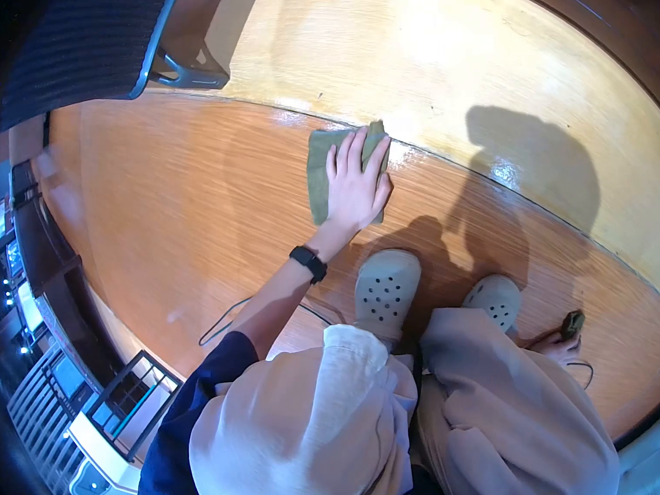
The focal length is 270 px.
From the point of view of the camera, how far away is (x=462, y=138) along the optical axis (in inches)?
12.92

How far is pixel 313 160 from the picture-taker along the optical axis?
0.408 meters

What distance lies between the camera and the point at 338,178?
385mm

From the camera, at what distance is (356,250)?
1.525 feet

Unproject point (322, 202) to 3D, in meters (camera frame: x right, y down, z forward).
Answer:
(-0.012, -0.072, 0.431)

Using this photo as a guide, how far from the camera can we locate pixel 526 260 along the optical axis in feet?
1.180

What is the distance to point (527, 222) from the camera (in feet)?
1.106

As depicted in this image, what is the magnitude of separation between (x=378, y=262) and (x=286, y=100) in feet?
1.020

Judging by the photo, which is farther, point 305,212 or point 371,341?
point 305,212

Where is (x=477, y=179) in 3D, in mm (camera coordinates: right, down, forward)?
(214, -104, 343)

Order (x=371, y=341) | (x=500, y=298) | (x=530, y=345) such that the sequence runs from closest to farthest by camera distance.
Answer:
(x=371, y=341), (x=500, y=298), (x=530, y=345)

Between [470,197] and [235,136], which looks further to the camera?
[235,136]

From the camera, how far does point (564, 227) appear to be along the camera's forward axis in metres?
0.313

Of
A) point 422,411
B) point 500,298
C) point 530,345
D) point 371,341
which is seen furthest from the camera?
point 530,345

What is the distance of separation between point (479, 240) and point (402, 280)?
0.143 meters

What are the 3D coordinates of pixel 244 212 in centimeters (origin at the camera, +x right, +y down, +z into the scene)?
(-17.2, -6.9, 51.2)

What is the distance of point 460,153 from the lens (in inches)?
13.30

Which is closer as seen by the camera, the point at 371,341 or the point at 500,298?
the point at 371,341

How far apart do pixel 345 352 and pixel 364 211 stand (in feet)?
0.865

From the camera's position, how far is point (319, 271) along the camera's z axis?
38.6 centimetres

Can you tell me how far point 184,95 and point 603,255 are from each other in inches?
36.19

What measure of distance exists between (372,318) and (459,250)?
181mm

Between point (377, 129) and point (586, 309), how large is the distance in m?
0.547
